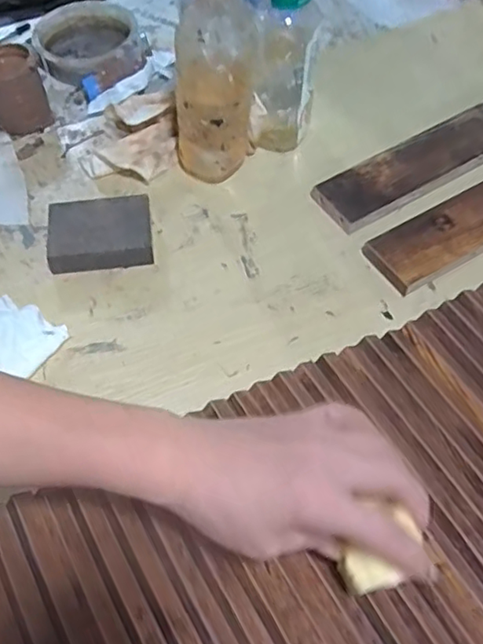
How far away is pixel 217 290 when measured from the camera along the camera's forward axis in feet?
1.860

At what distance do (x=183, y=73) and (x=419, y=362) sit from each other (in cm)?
31.8

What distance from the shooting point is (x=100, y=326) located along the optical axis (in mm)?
542

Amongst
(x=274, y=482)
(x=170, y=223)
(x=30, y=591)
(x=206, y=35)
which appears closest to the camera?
(x=274, y=482)

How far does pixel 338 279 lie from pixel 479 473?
0.736ft

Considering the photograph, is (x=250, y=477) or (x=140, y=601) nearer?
(x=250, y=477)

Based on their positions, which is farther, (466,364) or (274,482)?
(466,364)

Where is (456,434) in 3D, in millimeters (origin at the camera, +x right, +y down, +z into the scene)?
(148, 80, 434)

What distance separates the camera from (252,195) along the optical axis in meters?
0.640

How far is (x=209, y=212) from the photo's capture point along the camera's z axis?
62.3 centimetres

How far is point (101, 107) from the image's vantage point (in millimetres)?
706

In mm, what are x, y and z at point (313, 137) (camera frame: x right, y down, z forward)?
(76, -202, 701)

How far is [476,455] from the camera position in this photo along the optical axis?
0.425 meters

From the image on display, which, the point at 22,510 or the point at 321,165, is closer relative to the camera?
the point at 22,510

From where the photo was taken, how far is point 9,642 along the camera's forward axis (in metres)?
0.345

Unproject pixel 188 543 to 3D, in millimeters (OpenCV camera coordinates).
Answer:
(-35, 144, 381)

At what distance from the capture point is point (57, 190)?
0.635 meters

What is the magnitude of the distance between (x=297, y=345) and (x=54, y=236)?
25.2 cm

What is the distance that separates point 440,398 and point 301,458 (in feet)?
0.587

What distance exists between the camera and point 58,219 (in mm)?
586

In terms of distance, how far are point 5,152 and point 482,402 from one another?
1.793ft

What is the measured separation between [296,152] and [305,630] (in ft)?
1.603

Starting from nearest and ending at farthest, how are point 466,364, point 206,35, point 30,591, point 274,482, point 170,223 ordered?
point 274,482, point 30,591, point 466,364, point 206,35, point 170,223
